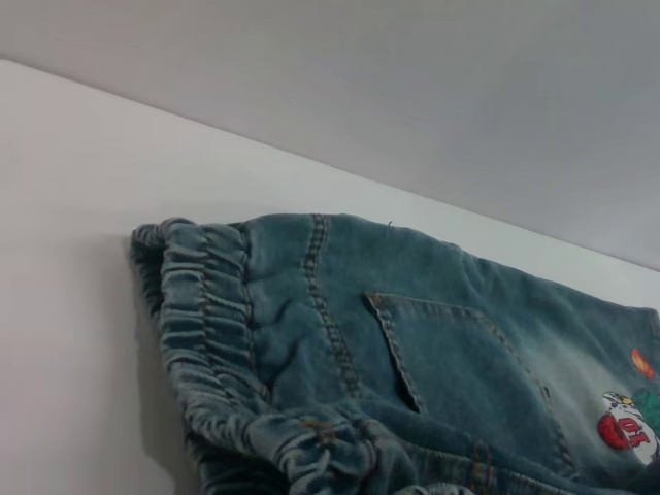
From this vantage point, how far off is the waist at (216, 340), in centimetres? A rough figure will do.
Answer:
The waist at (216, 340) sits about 26cm away.
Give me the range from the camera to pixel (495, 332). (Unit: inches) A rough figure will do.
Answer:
The depth is 16in.
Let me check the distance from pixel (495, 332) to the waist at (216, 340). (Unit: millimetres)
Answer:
roughly 221mm
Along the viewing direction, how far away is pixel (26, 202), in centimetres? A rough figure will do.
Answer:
The camera is 28cm from pixel (26, 202).
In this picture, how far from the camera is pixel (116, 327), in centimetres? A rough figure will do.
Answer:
It's 27cm away.
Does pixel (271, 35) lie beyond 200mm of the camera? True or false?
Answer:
true
